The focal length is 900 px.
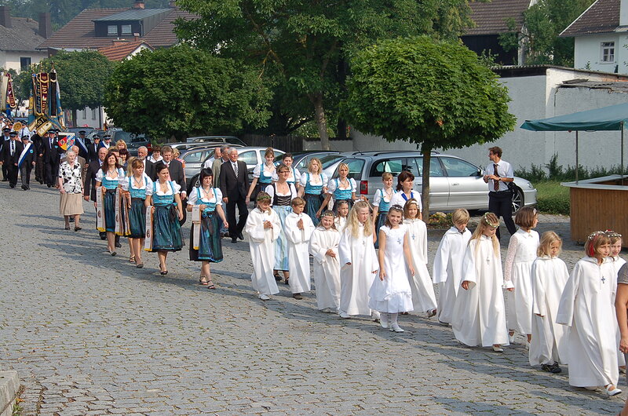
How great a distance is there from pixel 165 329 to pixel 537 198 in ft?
48.9

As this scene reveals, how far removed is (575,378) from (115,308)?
5.84 m

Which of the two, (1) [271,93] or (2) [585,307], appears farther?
(1) [271,93]

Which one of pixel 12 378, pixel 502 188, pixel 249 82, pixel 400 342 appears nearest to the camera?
pixel 12 378

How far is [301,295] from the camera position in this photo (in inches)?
477

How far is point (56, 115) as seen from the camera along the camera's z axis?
29.3 metres

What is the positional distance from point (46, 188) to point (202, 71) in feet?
21.2

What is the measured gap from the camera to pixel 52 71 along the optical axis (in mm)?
31062

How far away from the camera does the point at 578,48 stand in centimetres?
4612

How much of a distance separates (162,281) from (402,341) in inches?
191

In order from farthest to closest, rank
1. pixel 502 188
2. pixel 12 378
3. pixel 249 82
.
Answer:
1. pixel 249 82
2. pixel 502 188
3. pixel 12 378

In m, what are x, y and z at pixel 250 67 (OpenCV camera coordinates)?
(-2.22, -4.95, 31.62)

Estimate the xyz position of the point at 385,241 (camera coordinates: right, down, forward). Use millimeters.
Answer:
(807, 375, 10117)

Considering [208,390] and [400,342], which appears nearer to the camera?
[208,390]

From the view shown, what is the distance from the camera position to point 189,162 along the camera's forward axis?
24438 mm

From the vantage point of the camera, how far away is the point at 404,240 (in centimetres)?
1021

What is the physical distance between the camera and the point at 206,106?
3041cm

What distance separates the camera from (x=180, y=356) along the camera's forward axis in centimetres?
879

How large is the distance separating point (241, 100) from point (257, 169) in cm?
1551

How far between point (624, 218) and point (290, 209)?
237 inches

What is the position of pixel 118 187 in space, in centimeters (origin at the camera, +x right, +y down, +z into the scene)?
(-330, -35, 1522)

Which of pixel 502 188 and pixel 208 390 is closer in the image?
pixel 208 390

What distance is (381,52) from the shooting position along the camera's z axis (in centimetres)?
1727
